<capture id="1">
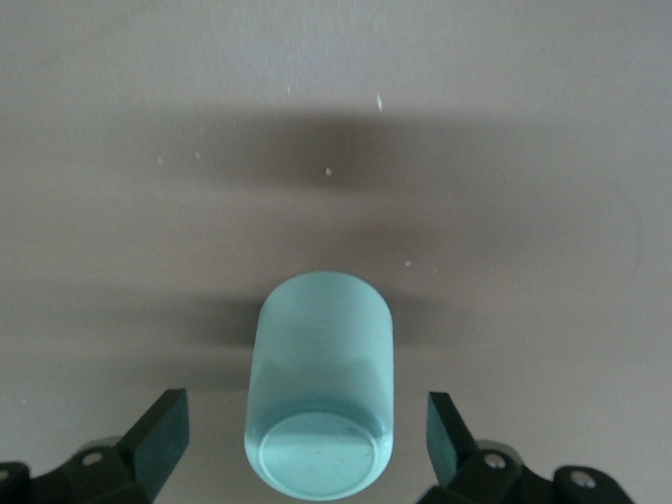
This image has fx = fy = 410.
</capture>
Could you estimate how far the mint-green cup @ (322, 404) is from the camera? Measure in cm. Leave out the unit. 14.1
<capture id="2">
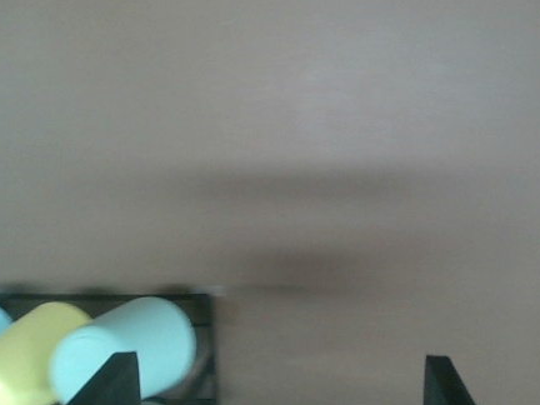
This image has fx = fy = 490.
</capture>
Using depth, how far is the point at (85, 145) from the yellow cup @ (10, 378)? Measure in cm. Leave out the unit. 21.7
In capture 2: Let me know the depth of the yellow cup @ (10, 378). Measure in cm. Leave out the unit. 34.4
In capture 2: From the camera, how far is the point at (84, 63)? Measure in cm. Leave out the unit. 46.4
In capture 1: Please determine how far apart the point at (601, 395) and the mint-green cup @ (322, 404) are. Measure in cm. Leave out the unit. 19.9
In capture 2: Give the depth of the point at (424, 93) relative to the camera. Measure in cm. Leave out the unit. 42.2
